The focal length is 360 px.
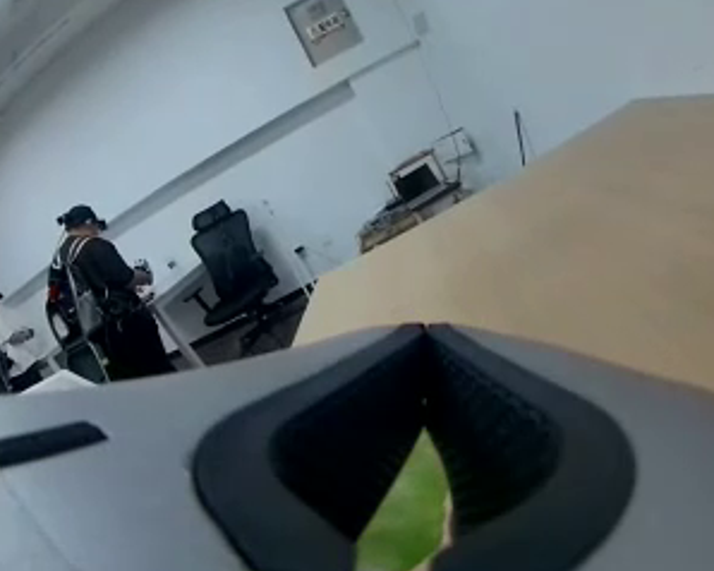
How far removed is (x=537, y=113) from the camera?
1335mm

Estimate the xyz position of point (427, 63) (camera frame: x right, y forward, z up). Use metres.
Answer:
(0.508, 2.355, 1.661)

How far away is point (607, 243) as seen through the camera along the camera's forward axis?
1.300ft

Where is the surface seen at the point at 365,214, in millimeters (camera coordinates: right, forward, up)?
(63, 3002, 576)

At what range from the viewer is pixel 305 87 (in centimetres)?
248.4

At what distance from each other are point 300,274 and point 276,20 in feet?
6.937

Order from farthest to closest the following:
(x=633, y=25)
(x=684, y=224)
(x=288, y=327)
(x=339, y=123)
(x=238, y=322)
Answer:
(x=238, y=322) → (x=288, y=327) → (x=339, y=123) → (x=633, y=25) → (x=684, y=224)

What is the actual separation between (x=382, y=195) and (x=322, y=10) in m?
1.552

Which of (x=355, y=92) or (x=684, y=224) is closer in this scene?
(x=684, y=224)

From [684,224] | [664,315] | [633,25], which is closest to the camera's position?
[664,315]

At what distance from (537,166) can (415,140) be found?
2.118 meters

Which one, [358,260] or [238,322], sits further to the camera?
[238,322]

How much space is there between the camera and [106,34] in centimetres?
236.7

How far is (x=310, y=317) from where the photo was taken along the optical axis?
0.777 metres

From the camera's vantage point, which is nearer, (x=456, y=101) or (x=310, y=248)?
(x=456, y=101)

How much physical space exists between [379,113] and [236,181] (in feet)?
4.336

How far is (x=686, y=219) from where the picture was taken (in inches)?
12.69

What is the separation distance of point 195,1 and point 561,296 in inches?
127.36

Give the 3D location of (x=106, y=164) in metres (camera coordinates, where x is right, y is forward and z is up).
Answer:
(-2.266, 2.891, 0.902)

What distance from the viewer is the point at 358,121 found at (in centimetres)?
262.8

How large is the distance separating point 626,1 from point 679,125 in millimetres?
349

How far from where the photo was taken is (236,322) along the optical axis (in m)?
3.424

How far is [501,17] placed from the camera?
1080 millimetres
